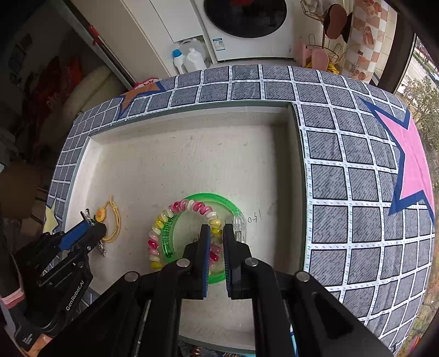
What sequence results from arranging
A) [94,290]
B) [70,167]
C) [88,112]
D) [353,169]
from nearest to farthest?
1. [353,169]
2. [94,290]
3. [70,167]
4. [88,112]

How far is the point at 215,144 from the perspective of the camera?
6.81 inches

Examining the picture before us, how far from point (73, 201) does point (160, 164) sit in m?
0.162

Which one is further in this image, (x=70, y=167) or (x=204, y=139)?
(x=70, y=167)

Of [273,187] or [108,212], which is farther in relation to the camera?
[108,212]

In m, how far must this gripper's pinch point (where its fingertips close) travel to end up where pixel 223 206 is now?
0.022

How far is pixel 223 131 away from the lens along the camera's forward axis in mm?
175

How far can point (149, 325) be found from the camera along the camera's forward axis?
0.124ft

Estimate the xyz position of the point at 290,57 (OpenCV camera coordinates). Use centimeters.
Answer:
(55.3, -95.0, 87.2)

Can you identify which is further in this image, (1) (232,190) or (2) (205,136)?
(2) (205,136)

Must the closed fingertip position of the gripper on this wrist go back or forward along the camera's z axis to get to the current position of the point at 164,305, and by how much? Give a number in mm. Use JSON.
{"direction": "back", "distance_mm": 82}

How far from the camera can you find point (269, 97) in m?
0.177

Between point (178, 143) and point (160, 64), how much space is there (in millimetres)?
997

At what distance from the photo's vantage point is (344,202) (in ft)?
0.399

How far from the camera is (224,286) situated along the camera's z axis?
0.128m

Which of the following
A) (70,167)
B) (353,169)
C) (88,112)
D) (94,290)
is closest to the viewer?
(353,169)

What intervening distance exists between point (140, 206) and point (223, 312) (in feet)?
0.454

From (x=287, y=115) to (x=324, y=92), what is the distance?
93mm

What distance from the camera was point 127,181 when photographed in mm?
191

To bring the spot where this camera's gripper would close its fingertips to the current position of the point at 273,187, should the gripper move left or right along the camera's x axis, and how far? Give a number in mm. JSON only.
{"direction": "right", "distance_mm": 50}

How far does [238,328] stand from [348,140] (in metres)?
0.218

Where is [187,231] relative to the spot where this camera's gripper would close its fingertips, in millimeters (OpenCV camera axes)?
(-25, 3, 18)

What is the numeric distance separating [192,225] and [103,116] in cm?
30.4

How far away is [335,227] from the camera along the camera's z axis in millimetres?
119

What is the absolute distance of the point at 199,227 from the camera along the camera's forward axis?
147 mm

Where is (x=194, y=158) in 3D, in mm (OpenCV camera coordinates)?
(-21, -30, 174)

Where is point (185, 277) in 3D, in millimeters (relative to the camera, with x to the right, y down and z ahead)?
(-13, 41, 69)
